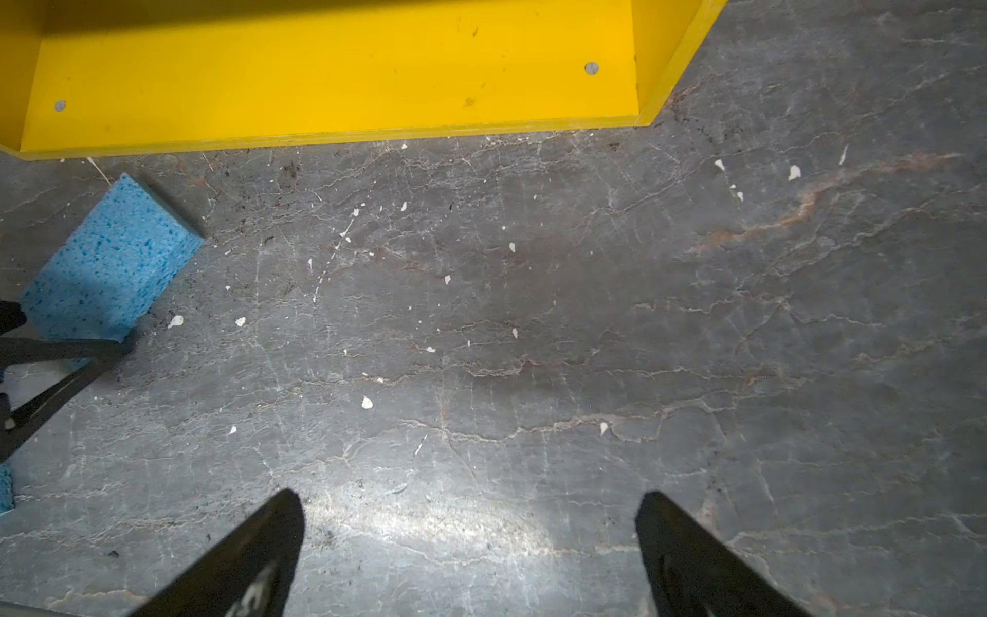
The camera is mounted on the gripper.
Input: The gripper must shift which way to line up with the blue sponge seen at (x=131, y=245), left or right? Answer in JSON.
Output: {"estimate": "left"}
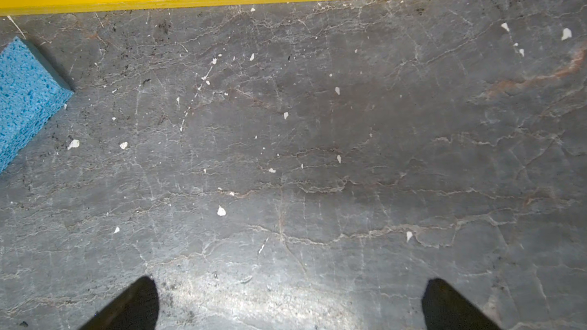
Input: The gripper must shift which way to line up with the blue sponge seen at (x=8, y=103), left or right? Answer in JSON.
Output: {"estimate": "left"}
